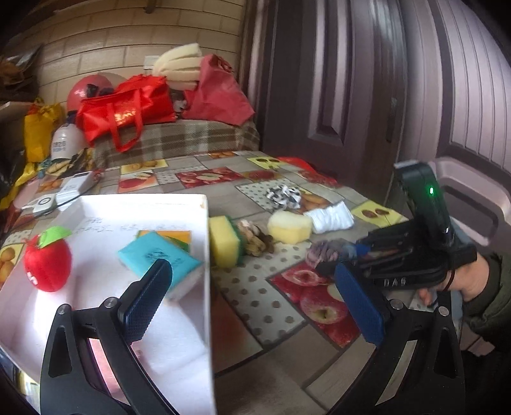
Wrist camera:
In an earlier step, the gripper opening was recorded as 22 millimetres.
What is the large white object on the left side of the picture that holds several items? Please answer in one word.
Tray
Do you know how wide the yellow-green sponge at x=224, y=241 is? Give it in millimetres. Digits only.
34
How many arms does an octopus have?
An octopus has eight arms.
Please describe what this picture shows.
A black gripper is seen in front of a table with a patterned covering, on which there are a white tray, sponges and other small items, while a person's hand holds another black gripper on the right.
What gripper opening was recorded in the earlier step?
22 millimetres
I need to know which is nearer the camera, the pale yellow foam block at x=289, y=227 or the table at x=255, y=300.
table
